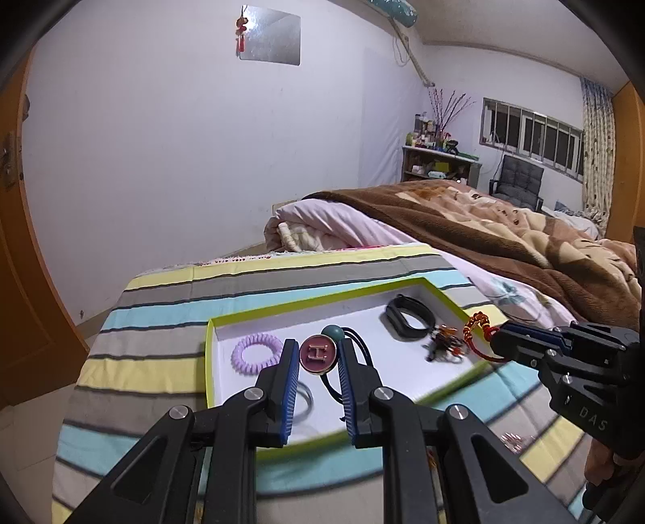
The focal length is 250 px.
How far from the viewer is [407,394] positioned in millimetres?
207

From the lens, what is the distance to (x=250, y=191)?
126.5 centimetres

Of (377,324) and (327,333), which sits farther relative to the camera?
(377,324)

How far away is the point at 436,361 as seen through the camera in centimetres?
23.8

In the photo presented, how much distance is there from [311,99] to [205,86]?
2.230ft

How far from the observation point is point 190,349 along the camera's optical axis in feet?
0.808

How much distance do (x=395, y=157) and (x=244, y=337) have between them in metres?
2.358

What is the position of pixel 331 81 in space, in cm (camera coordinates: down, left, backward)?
(-131.9, -7.7, -124.0)

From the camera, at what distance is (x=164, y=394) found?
0.192m

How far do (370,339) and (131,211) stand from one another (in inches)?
45.47

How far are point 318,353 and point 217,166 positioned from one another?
1.242 m

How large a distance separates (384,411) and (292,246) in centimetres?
63.0

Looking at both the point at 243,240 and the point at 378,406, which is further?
the point at 243,240

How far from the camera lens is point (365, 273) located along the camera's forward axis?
1.270 feet

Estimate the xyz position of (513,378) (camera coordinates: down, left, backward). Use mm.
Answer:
(111, -223, -204)

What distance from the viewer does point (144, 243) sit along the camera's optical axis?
0.965 metres

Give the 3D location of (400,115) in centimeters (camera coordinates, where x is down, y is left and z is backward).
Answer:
(-157.1, -75.6, -186.3)

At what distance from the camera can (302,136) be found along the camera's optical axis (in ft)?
4.353

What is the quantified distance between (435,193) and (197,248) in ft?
3.882

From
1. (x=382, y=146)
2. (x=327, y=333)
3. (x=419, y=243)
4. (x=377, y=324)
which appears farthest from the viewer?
(x=382, y=146)

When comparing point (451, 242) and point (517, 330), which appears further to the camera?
point (451, 242)

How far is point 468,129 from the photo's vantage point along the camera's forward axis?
1856 mm

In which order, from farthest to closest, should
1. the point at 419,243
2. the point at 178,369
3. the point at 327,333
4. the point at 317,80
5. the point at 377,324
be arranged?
the point at 317,80 → the point at 419,243 → the point at 377,324 → the point at 178,369 → the point at 327,333
